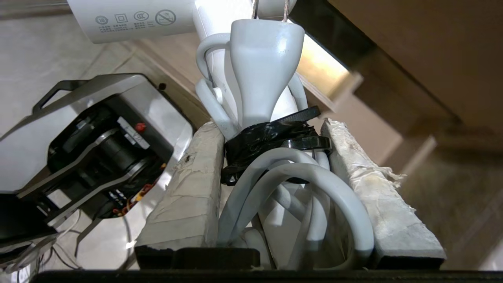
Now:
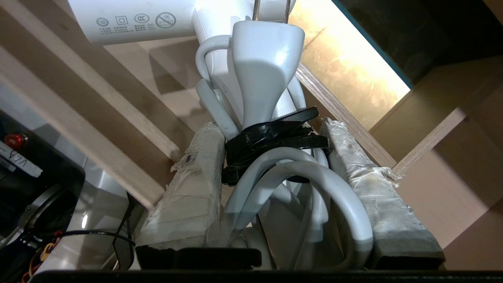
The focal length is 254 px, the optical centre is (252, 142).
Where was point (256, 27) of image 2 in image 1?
moved
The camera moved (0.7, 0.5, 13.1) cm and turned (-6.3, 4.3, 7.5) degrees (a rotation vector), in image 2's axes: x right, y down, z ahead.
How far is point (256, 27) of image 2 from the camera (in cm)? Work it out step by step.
In image 1: it moved, so can't triangulate
Estimated depth ≈ 10.3 cm
